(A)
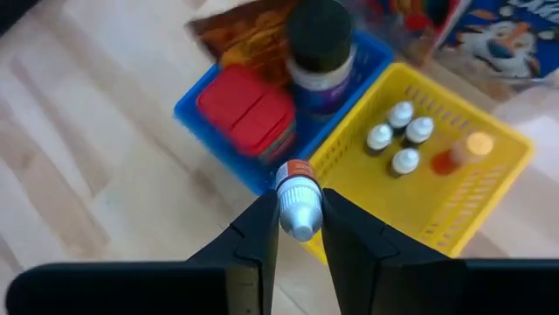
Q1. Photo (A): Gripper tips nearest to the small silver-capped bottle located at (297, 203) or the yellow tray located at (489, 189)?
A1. The small silver-capped bottle

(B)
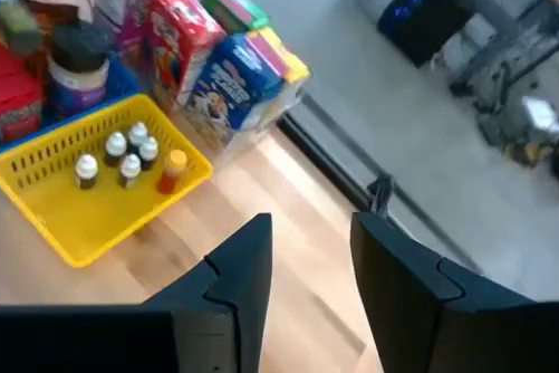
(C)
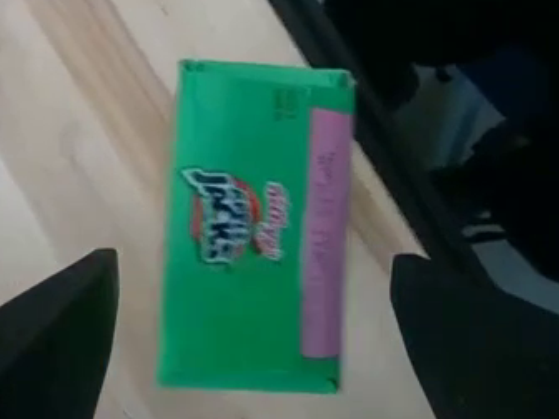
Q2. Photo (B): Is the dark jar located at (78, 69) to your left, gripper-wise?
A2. Yes

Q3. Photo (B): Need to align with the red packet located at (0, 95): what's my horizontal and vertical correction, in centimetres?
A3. Left 23.3 cm, up 1.2 cm

